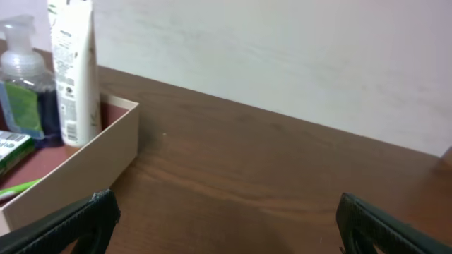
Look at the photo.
[request] From the tips of the fingers, how far forward along the approach axis is the tube at x=69, y=13?
[A] 19.4 centimeters [B] 11.1 centimeters [C] 6.3 centimeters
[reply] A
[request] How far forward along the approach axis does the bottle at x=27, y=80 sit relative to the gripper's fingertips?
[A] 31.3 centimeters [B] 20.1 centimeters [C] 75.8 centimeters [D] 48.7 centimeters
[reply] B
[request] In the wrist cam view, is the bottle at x=27, y=80 up or down from where the gripper points, and by how much?
[reply] 0.6 centimeters up
[request] Gripper-to-tube at x=69, y=13 alignment offset, please.
[A] 16.4 centimeters left / 8.0 centimeters down [B] 16.4 centimeters right / 8.0 centimeters down [C] 16.4 centimeters left / 8.0 centimeters up [D] 16.4 centimeters right / 8.0 centimeters up
[reply] C
